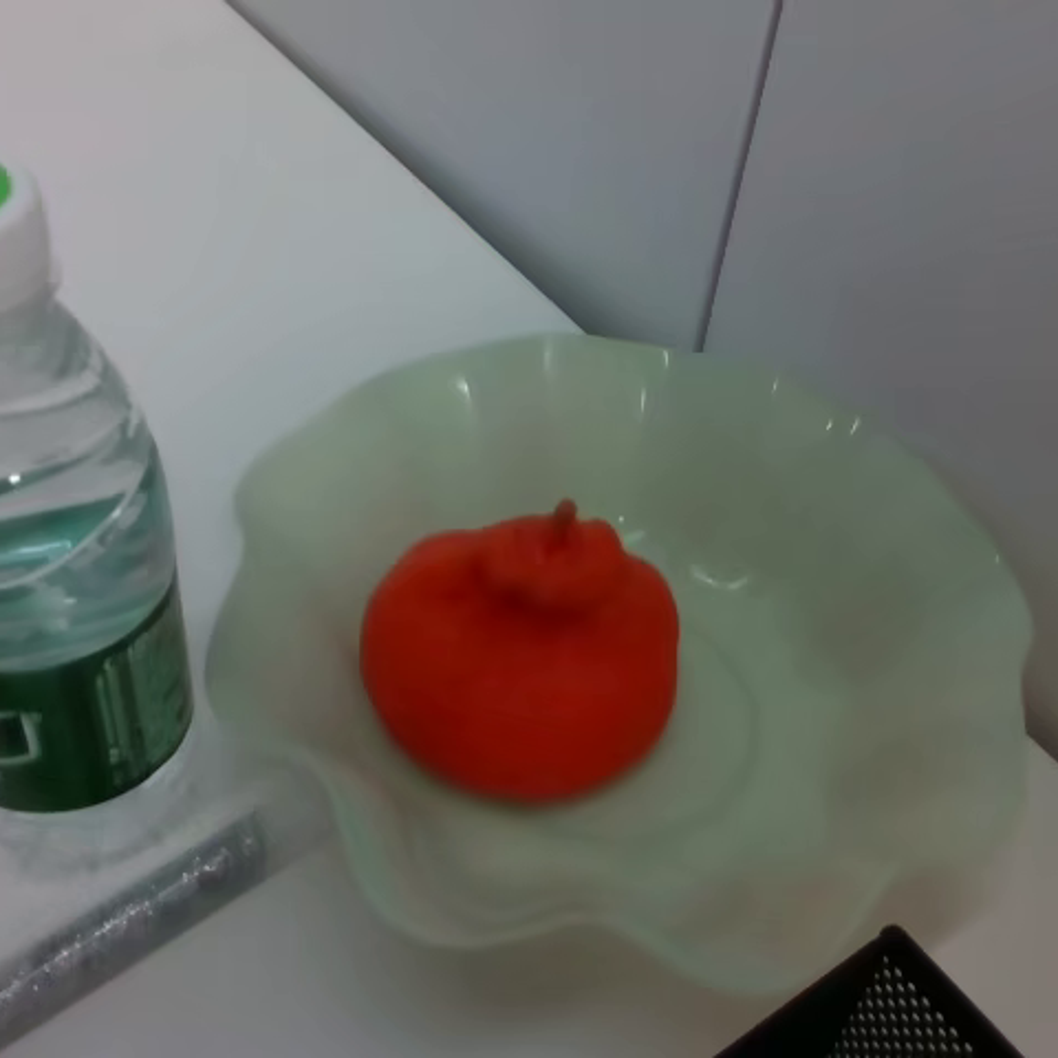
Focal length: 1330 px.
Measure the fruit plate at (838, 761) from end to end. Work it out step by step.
True span ≈ 20.3 cm
Endpoints: (227, 596), (1020, 719)
Span in pixels = √((1020 - 227)² + (719 - 596)²) = 802 px
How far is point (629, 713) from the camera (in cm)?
34.1
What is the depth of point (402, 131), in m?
0.591
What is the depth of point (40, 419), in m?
0.250
